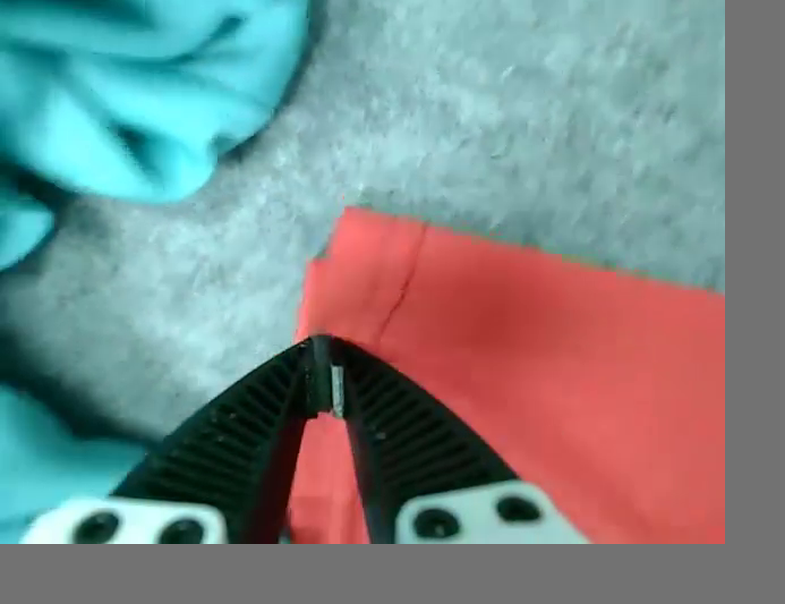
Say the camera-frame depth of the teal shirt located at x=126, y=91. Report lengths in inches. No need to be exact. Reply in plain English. 4 inches from the camera.
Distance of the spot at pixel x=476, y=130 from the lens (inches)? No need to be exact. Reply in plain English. The camera is 5 inches from the spot at pixel x=476, y=130.
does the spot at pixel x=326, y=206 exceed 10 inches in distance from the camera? No
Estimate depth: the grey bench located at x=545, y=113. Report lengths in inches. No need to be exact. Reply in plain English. The grey bench located at x=545, y=113 sits about 5 inches away.
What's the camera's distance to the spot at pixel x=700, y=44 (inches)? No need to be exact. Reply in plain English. 4 inches or so.
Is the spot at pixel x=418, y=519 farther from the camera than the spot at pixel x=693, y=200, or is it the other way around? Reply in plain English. The spot at pixel x=693, y=200, I'd say.
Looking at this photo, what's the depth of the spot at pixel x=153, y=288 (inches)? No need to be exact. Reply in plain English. 5 inches.
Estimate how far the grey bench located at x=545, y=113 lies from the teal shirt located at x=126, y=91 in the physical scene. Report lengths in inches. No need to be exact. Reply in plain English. Somewhere around 3 inches.
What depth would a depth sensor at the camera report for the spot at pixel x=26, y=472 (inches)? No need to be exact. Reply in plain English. The spot at pixel x=26, y=472 sits about 5 inches away.
